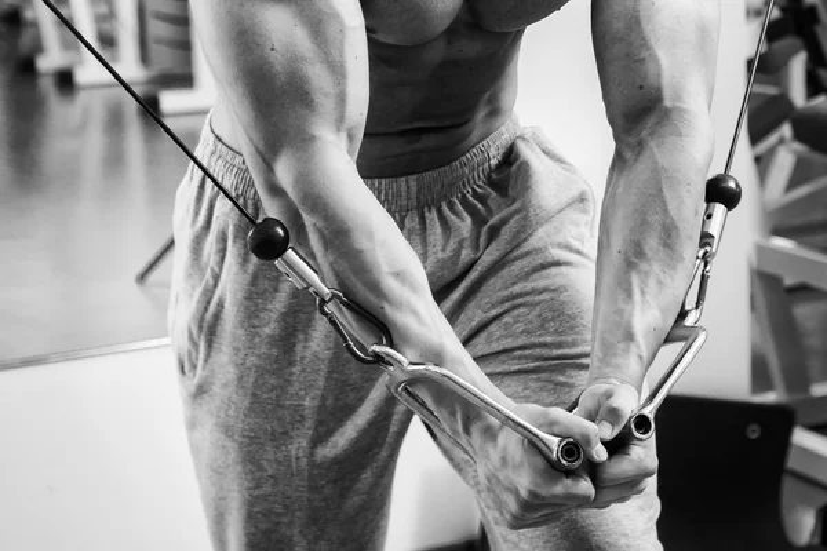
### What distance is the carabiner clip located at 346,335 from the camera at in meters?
1.52 m

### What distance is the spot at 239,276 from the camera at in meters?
1.89 m

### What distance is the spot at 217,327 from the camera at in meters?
1.94 m

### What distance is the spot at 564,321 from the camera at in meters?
1.74 m

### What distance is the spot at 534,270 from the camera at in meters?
1.78 m

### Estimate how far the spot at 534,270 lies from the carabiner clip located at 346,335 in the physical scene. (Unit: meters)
0.31 m

